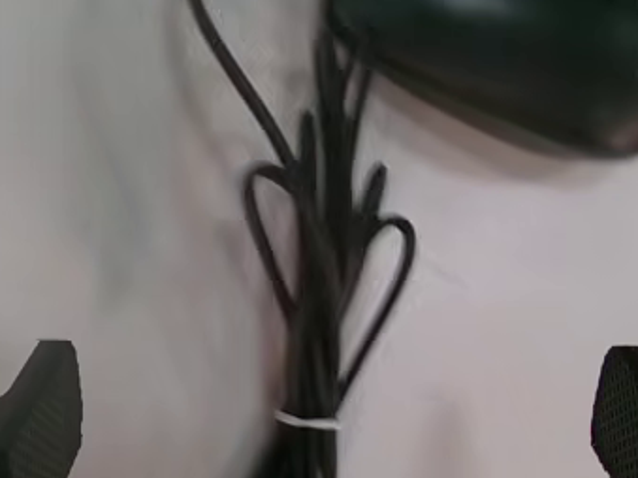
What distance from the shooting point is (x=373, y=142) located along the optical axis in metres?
0.209

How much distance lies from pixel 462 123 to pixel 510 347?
0.061 meters

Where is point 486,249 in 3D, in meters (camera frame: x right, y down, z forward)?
(0.044, 0.003, 0.220)

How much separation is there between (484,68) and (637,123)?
0.138 feet

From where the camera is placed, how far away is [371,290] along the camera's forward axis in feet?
0.670

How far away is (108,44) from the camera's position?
182 mm

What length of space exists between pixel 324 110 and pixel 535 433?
4.10 inches

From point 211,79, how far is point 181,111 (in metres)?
0.011

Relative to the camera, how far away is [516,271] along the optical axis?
0.732 feet

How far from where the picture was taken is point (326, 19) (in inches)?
7.76

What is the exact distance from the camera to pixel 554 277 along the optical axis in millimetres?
228

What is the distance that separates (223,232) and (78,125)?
0.039 m

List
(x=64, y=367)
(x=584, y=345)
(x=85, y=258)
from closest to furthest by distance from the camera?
(x=64, y=367) < (x=85, y=258) < (x=584, y=345)

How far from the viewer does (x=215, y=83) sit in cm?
19.0

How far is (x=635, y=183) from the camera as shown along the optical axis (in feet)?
0.798

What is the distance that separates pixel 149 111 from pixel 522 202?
0.103m

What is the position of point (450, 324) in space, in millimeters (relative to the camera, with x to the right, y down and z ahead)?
(34, 22, 213)

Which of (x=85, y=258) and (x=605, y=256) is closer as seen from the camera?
(x=85, y=258)

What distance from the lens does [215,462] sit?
18.3 centimetres

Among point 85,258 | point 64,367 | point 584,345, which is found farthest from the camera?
point 584,345

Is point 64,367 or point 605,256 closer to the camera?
point 64,367

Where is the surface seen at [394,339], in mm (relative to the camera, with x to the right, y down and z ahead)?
(19, 25, 206)
